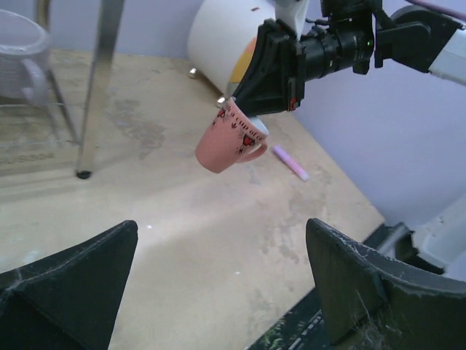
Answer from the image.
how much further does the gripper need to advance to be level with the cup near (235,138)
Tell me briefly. 18.8 centimeters along the approach axis.
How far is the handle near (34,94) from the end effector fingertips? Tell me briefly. approx 40.3 centimeters
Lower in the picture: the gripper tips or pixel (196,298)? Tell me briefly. Pixel (196,298) is lower in the picture.
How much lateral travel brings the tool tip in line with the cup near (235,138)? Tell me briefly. 0.8 centimeters to the right to line up with the cup near (235,138).
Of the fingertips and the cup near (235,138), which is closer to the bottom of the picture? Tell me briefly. The fingertips are nearer the bottom of the picture than the cup near (235,138).
